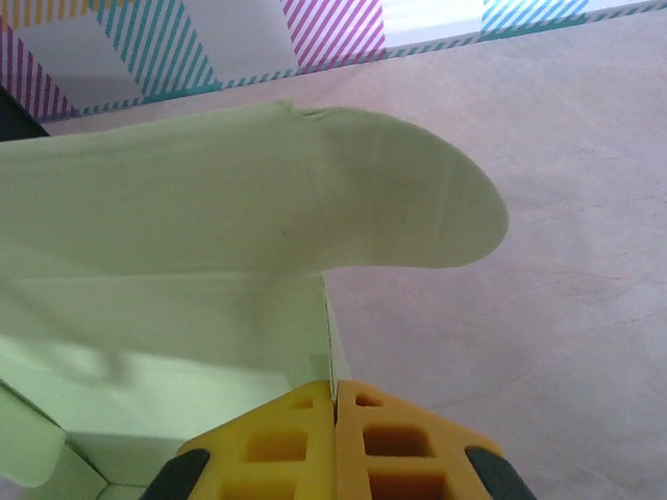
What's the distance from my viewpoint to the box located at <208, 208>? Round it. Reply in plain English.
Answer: The camera is separated from the box located at <208, 208> by 8 centimetres.
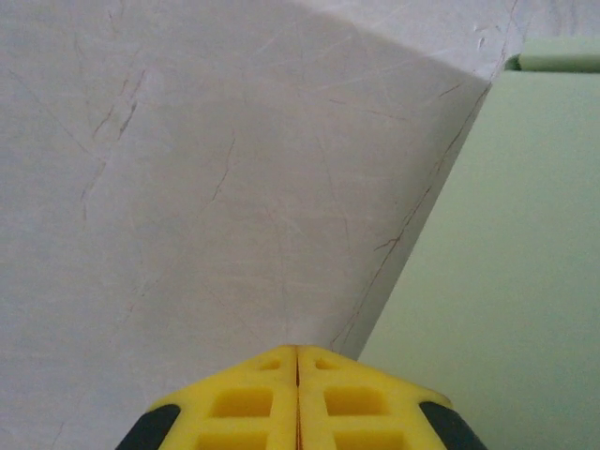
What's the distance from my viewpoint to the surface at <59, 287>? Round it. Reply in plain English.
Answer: The camera is separated from the surface at <59, 287> by 10 centimetres.
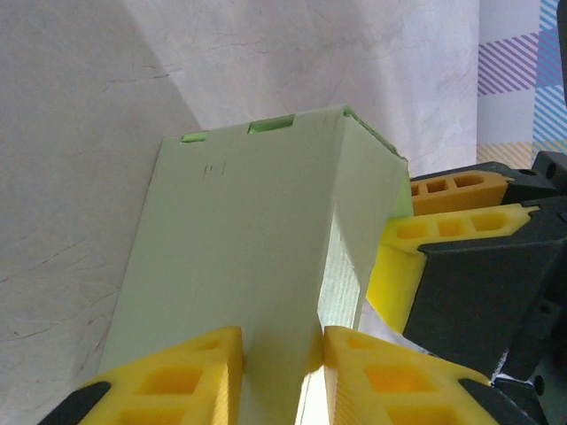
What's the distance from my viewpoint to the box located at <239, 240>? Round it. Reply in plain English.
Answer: The camera is separated from the box located at <239, 240> by 11 centimetres.
